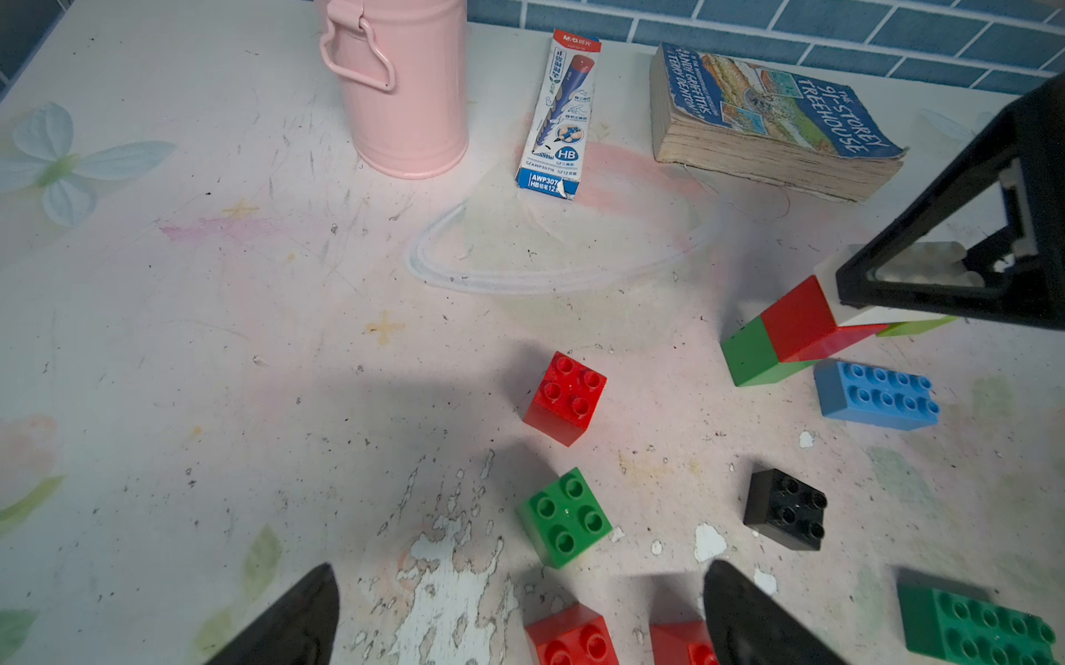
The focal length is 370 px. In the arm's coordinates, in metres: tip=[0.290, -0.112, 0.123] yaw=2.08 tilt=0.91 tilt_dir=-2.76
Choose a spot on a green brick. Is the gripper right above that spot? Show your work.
Green brick: at (565, 516)
Where the gripper would land: (487, 553)
Offset right in the image: about 0.034 m
Offset up in the image: about 0.015 m
Image right, in the arm's axes = (cos(yaw), sin(yaw)) = (cos(2.08), sin(2.08)) = (-0.487, 0.873)
Image up, in the arm's axes = (-sin(yaw), cos(yaw)) = (-0.873, -0.487)
Move = offset right * image right + offset up * image up = 0.034 * (-0.487, 0.873) + 0.015 * (-0.873, -0.487) = (-0.030, 0.022) m
Target = tip + move = (0.290, -0.112) + (-0.030, 0.022) = (0.260, -0.090) m
Length of the move = sqrt((-0.030)^2 + 0.022^2) = 0.037 m
Lined up (within 0.02 m)? 0.037 >= 0.02, so no
